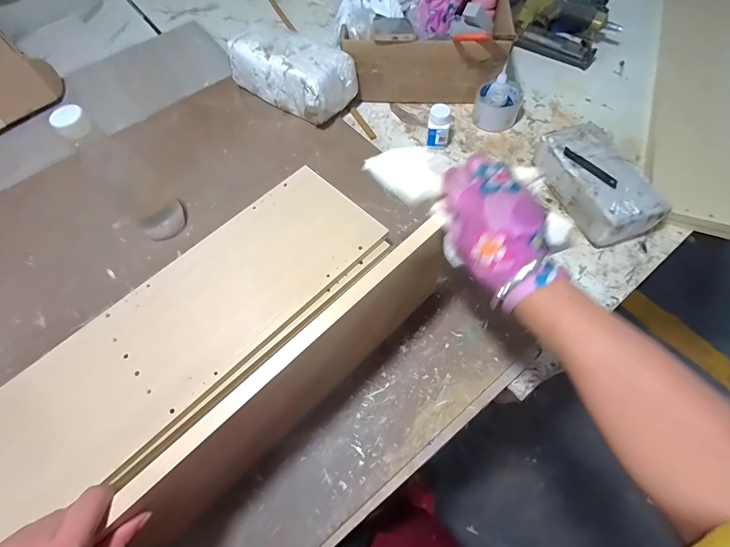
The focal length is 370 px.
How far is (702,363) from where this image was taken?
1351mm

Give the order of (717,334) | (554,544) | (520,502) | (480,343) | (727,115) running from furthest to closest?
(717,334), (520,502), (554,544), (727,115), (480,343)

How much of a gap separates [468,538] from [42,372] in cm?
118.7

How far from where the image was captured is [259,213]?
58.7 centimetres

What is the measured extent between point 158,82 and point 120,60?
0.288 ft

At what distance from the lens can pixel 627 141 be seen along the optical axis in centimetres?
68.7

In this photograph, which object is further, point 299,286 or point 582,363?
point 299,286

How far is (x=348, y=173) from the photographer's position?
27.20 inches

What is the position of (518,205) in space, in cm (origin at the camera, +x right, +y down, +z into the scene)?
(13.3, -5.9, 31.7)

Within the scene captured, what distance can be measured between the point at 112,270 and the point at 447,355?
543 millimetres

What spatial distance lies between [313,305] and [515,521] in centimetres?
116.8

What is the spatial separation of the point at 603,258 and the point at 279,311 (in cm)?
50.4

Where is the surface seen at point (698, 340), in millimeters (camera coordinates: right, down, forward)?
(1261, 252, 1381)

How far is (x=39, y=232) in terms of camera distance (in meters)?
0.62

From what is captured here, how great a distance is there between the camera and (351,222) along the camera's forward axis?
1.843 ft

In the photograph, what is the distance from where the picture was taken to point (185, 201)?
0.67 m

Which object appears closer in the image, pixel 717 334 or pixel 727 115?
pixel 727 115

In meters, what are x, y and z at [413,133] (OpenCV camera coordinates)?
(0.098, -0.283, 0.740)

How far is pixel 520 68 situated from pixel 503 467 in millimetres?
1173

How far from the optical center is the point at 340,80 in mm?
690

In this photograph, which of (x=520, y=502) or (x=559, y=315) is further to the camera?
(x=520, y=502)

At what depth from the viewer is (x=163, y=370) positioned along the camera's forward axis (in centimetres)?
47.8

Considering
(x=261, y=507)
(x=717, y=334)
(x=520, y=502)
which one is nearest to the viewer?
(x=261, y=507)
